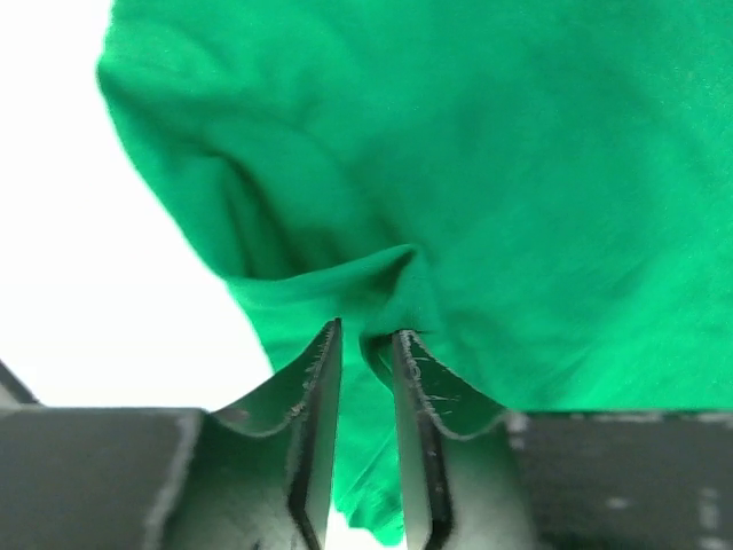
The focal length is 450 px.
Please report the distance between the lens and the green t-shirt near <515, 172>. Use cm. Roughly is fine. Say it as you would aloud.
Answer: Fourteen centimetres.
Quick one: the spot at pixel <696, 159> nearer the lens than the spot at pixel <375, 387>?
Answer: Yes.
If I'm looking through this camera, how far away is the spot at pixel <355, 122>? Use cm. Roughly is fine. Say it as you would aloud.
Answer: Fourteen centimetres.
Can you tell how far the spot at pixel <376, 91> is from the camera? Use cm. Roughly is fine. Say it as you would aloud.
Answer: Fourteen centimetres.
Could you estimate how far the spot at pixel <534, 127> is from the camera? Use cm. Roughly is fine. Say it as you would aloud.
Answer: Fourteen centimetres.
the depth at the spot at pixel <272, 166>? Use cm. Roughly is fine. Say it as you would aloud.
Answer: Fifteen centimetres.
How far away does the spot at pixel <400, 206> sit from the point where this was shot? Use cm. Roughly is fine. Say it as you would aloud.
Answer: Fifteen centimetres.
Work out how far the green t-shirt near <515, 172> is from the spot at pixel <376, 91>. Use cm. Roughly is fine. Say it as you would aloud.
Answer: Five centimetres.
